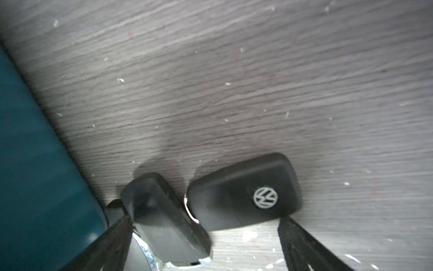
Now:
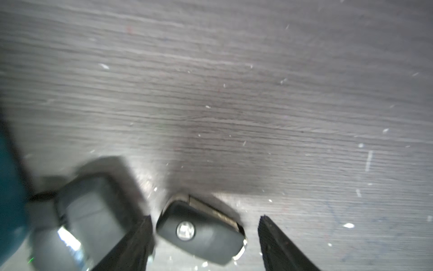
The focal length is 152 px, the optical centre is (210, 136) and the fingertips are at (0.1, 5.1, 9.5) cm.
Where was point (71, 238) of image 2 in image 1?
[140, 238]
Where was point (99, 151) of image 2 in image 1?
[138, 160]
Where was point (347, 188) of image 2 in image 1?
out of view
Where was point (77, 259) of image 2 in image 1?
[149, 257]
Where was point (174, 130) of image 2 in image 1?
[197, 122]
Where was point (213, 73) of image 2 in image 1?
[224, 41]
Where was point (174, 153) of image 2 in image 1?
[204, 147]
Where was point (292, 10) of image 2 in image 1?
out of view
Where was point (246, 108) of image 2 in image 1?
[279, 67]
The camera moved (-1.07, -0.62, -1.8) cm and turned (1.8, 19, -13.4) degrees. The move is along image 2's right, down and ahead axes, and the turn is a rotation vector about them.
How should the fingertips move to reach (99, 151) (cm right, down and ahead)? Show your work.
Match in image 1: (138, 160)
Lens distortion: small
Without the rotation = (138, 160) rotated by (-1.8, -19, 13.4) degrees = (55, 143)
Disparity in x = 55 − 99 = -44 px
Pixels from centre = 55 − 210 = -155 px
Depth = (focal length × move right − pixels from centre × move ahead) / disparity = (152 × (-1.07) − (-155) × (-1.8)) / (-44) = (-162.64 − 279) / (-44) = -441.64 / (-44) = 10.0 cm
Right of the camera = (x − centre x) × depth / focal length = (99 − 210) × 10.0 / 152 = -7.3 cm
Down from the camera = (y − centre y) × depth / focal length = (151 − 136) × 10.0 / 152 = 1.0 cm
From the fingertips = (right, down, depth) − fingertips = (-7.3, 1.0, 10.0) − (0.1, 5.1, 9.5) = (-7.4, -4.1, 0.5) cm
Between the fingers? no
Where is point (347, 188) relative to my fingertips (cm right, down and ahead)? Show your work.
Match in image 1: out of view, so can't triangulate
Depth by eye ≈ 12.2 cm
Right of the camera ≈ 11.0 cm
Down from the camera ≈ 3.9 cm
From the fingertips = (right, down, depth) − fingertips = (11.0, 3.9, 12.2) − (0.1, 5.1, 9.5) = (10.9, -1.2, 2.7) cm
Between the fingers? no
